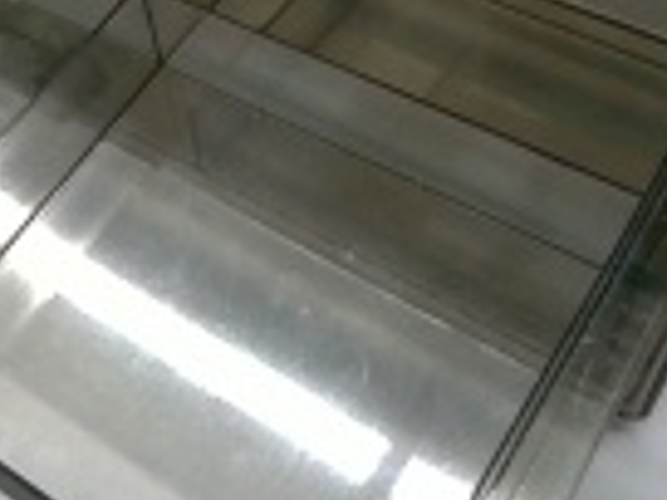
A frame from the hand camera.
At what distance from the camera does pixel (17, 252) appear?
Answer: It's roughly 18.4 centimetres from the lens.
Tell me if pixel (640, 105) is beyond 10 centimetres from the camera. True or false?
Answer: true
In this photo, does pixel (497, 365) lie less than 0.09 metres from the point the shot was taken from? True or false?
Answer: false
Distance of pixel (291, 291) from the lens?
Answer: Roughly 18.0 centimetres.
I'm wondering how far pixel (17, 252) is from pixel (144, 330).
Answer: 2.9 centimetres
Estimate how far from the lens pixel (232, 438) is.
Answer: It's about 16.6 centimetres away.
